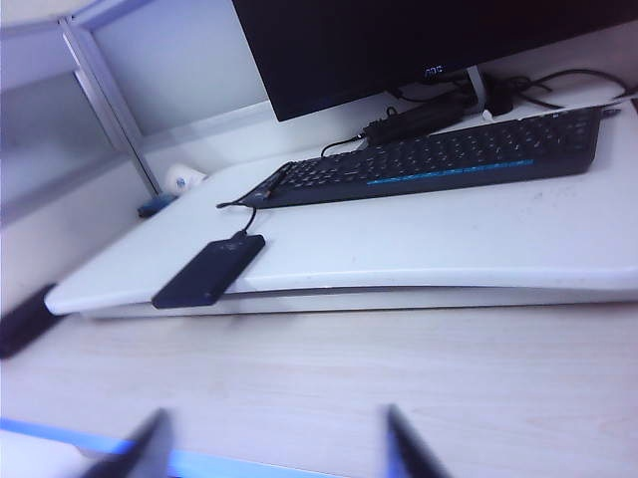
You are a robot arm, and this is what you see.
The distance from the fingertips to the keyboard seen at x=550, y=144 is 44.5 centimeters.
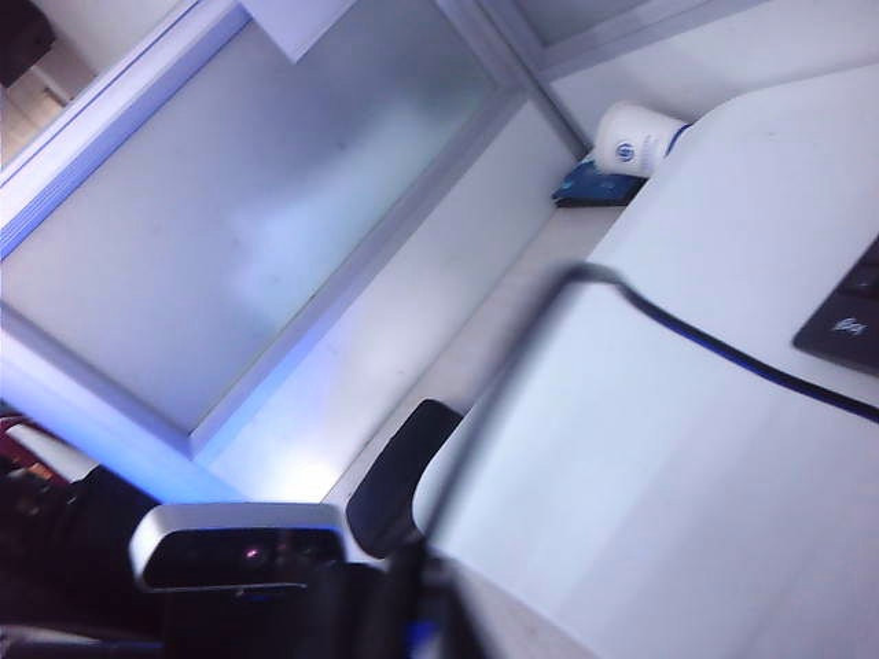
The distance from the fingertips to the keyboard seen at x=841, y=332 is 29.6 centimeters.
